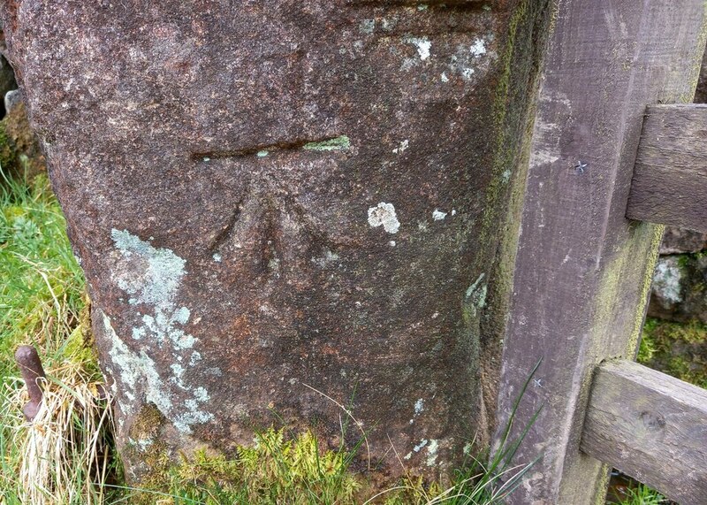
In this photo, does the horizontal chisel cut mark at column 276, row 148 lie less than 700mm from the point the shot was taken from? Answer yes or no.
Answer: Yes
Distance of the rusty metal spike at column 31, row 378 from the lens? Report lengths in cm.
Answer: 69.7
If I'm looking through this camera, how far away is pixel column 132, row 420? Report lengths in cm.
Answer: 61.9
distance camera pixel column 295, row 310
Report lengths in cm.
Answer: 58.2
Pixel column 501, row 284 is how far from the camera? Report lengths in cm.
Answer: 63.1
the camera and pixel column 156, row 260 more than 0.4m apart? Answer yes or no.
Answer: Yes
